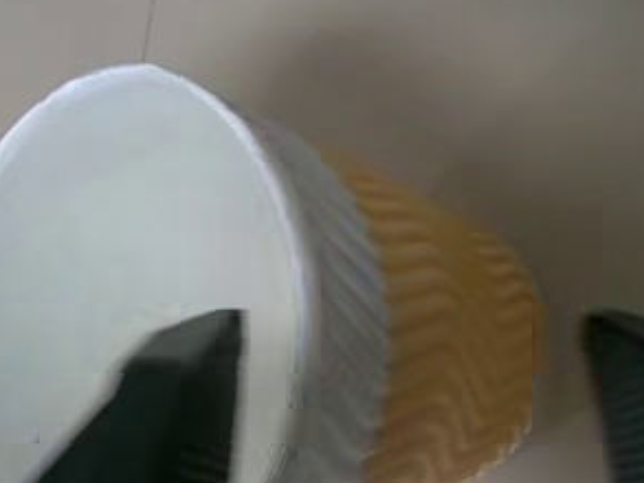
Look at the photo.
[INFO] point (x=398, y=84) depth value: 19.4 cm.
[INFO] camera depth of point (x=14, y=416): 14.2 cm.
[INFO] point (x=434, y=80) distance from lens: 18.8 cm.
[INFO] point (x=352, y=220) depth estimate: 11.1 cm.
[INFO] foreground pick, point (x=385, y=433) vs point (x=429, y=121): Point (x=385, y=433).
